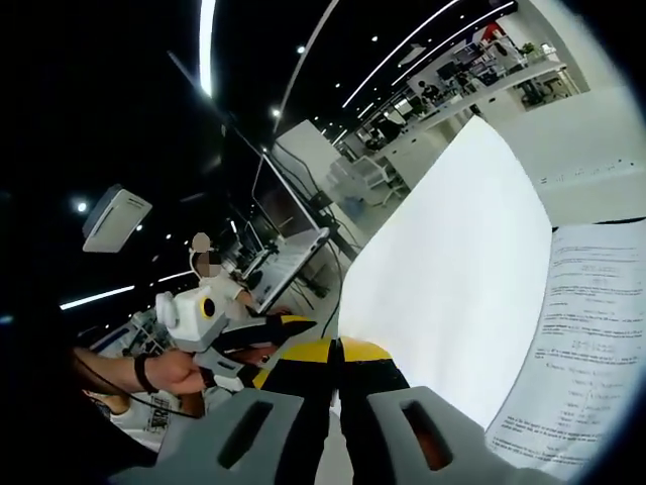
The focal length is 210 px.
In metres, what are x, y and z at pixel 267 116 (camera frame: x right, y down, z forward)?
(-1.227, -2.547, 3.474)

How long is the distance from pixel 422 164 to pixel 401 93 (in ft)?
11.140

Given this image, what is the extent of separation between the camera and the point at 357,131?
448.6cm

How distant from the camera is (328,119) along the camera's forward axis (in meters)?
4.488

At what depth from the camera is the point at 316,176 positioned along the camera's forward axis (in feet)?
13.835

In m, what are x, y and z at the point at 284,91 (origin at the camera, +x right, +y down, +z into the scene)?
(-0.828, -2.760, 2.980)

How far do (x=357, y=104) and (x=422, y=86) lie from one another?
1716mm

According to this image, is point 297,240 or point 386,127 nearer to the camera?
point 297,240

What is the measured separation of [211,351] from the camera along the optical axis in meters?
0.199

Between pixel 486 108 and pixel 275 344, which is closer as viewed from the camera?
pixel 275 344

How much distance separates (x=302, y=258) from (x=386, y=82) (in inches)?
217.99

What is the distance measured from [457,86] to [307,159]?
3939 millimetres

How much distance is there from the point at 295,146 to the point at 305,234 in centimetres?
427.7

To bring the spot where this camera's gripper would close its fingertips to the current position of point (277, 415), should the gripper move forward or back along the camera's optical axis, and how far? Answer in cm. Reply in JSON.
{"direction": "back", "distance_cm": 7.9}

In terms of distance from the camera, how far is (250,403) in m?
0.050

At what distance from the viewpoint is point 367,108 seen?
14.548 ft

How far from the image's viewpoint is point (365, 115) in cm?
449.9

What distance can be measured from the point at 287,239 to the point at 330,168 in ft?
11.413

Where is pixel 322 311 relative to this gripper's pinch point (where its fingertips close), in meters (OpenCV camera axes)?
(-0.024, 0.094, 0.375)

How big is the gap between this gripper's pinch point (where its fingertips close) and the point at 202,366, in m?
0.171

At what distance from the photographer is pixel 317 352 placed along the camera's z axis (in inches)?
3.75

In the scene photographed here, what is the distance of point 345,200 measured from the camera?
161.00 inches

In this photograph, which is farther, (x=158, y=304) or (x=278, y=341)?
(x=278, y=341)

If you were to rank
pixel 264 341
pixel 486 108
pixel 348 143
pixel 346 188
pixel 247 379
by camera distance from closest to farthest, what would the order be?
pixel 247 379, pixel 264 341, pixel 486 108, pixel 346 188, pixel 348 143

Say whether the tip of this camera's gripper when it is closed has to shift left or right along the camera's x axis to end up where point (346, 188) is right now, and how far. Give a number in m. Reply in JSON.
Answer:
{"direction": "right", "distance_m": 0.296}

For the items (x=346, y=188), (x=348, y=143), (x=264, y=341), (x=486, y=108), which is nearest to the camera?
(x=264, y=341)

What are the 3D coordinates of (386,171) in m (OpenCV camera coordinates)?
(0.812, -1.118, 2.931)
